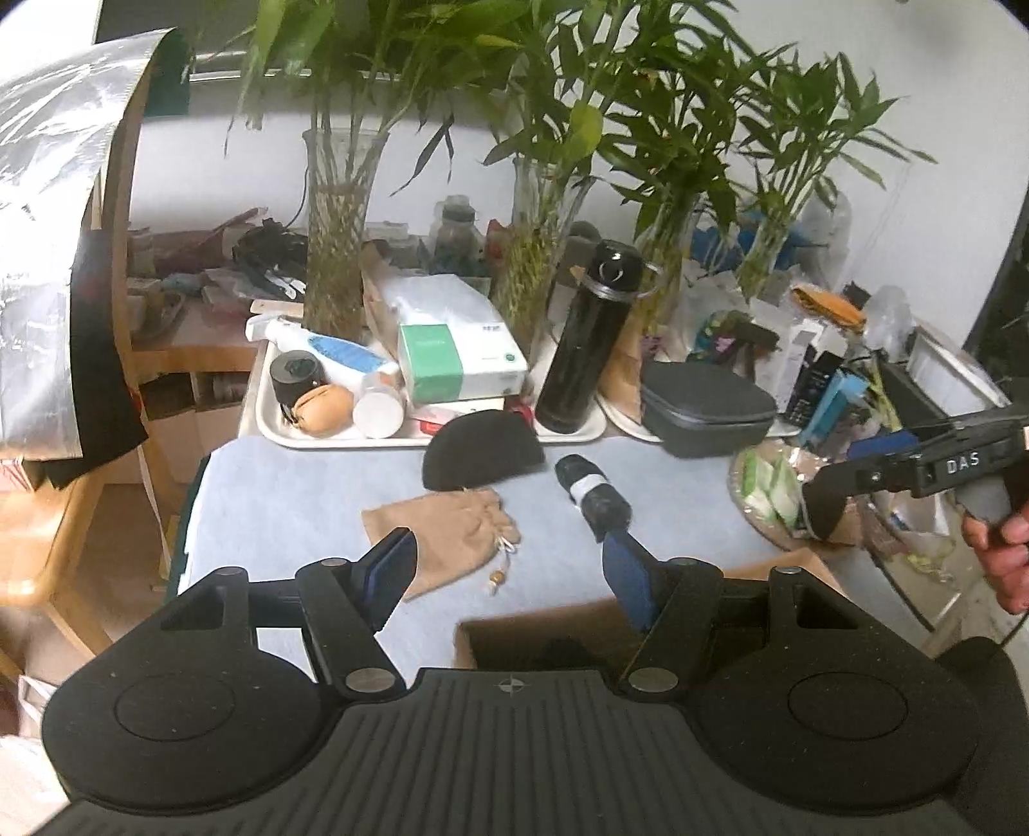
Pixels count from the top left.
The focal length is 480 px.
Drag the white tray at column 273, row 425 horizontally toward the nearest side edge of the frame. Which of its sides is at the back, left or right?
Answer: Right.
After turning this image 90 degrees to the left, is the white tray at column 273, row 425 in the top or bottom half?
Answer: Bottom.
